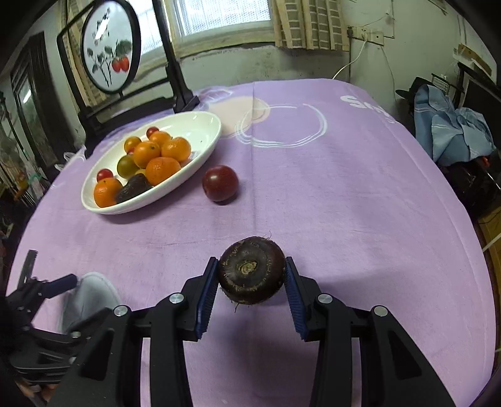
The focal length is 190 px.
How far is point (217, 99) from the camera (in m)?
0.400
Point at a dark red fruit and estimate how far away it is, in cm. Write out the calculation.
Pixel: (219, 181)
Opposite edges: (203, 189), (237, 176)
Apparent size = √((237 - 203)² + (189 - 176)²) = 36 px
Physical size ≈ 3.6 cm
Depth = focal length · physical size / apparent size = 190 · 3.6 / 36 = 19.0 cm
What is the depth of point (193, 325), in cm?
6.4
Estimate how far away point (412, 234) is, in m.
0.139
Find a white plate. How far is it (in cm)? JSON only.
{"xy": [200, 127], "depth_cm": 30.4}
